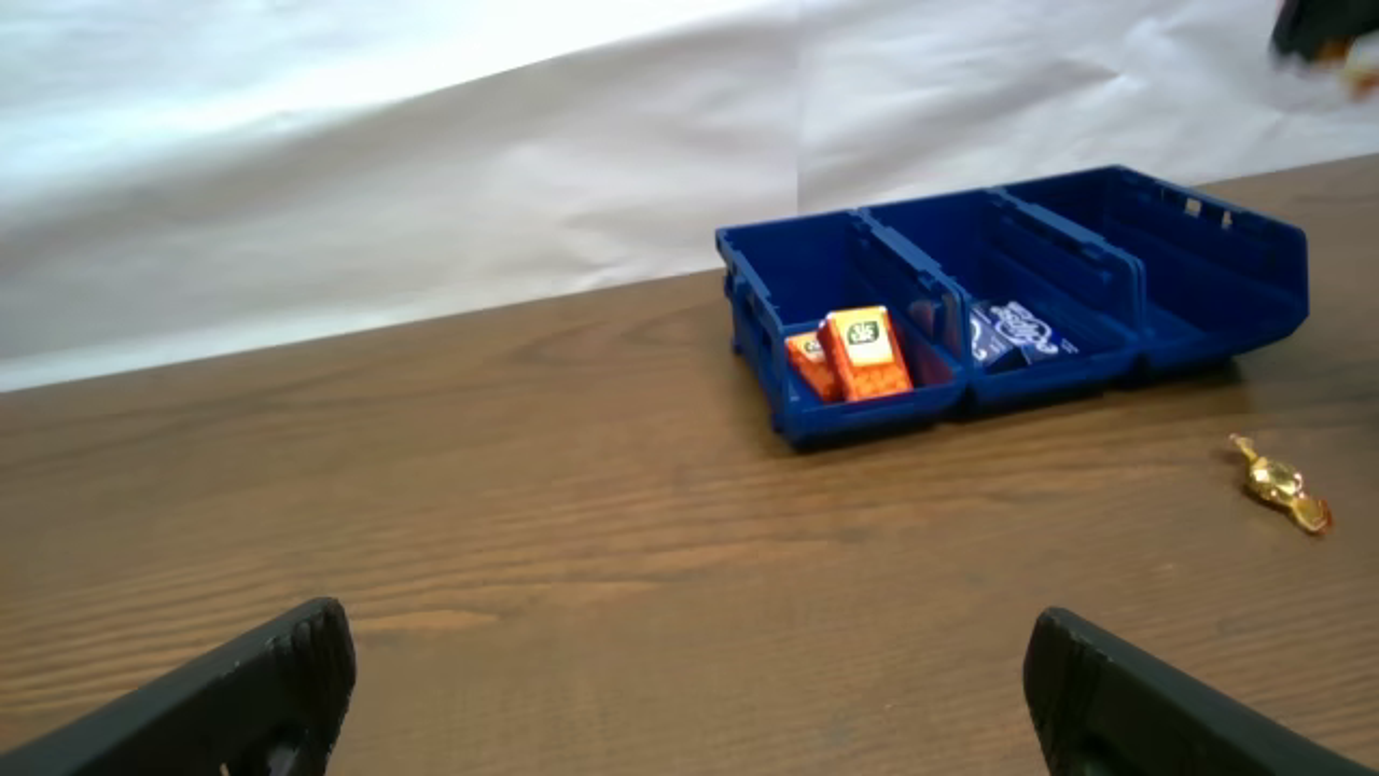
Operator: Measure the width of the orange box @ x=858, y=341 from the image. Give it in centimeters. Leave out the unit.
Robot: 3.9
